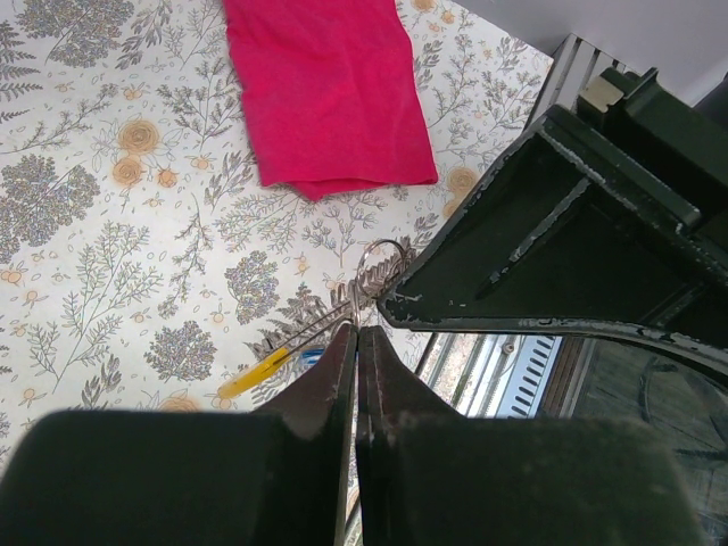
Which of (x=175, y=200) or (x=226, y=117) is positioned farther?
(x=226, y=117)

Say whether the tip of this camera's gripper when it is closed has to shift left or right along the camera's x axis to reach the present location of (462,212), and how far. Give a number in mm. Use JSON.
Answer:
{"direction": "right", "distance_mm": 34}

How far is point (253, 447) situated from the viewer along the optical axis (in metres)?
0.032

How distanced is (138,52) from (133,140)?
10.8cm

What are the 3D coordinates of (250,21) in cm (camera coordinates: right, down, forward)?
(-12.9, -28.7, 48.7)

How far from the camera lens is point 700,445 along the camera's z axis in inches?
51.74

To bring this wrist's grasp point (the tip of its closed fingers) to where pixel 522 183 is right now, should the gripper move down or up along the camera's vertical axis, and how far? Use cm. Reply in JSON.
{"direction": "up", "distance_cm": 4.9}

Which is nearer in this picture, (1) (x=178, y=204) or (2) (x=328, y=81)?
(1) (x=178, y=204)

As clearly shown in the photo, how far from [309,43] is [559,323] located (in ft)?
1.527

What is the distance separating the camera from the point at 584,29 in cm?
59.4

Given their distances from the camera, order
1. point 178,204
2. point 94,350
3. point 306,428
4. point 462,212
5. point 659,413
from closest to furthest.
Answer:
point 306,428
point 462,212
point 94,350
point 178,204
point 659,413

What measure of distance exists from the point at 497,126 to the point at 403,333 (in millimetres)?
289

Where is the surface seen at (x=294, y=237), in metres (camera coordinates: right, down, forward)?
(-0.076, -0.044, 0.462)

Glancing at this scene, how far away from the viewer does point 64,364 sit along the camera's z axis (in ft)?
1.290

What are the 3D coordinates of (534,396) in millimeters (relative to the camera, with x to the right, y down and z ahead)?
(177, 124, 466)

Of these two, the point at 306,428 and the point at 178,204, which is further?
the point at 178,204

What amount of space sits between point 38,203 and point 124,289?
0.121 metres

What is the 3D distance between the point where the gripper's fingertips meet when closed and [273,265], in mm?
317

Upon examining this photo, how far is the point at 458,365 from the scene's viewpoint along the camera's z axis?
0.461 meters

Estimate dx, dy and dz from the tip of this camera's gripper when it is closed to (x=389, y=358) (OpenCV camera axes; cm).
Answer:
(0.9, 0.1, -4.0)

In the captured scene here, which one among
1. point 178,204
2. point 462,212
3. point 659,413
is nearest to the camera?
point 462,212

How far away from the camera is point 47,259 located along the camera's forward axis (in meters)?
0.412

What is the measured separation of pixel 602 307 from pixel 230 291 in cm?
36.9

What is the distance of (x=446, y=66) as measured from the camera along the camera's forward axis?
55.4cm

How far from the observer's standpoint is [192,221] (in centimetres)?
44.6

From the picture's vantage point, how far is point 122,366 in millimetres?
402

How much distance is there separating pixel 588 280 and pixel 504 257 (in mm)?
25
